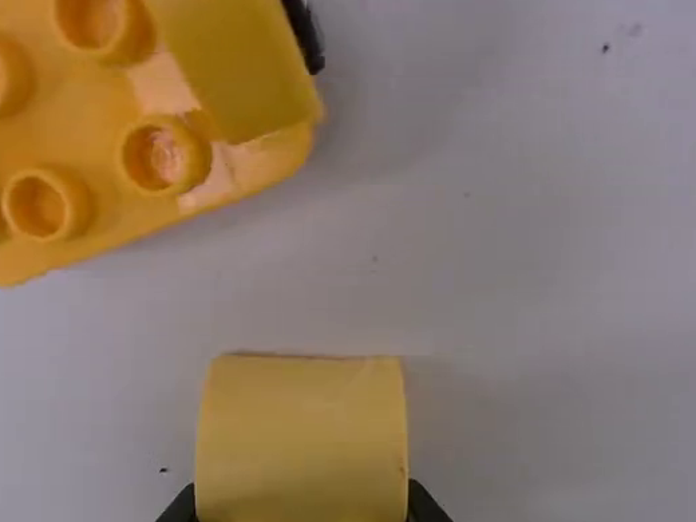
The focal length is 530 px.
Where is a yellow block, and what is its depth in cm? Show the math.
Position in the image: (301, 443)
Endpoints: (197, 495), (406, 495)
Span in the image = 406 - 197 = 209 px
Real span ≈ 3.1 cm
Depth = focal length * real span / span in the image = 530 * 3.1 / 209 = 7.9 cm
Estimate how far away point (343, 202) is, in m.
0.081
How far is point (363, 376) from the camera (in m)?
0.085
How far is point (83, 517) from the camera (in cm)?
10.8
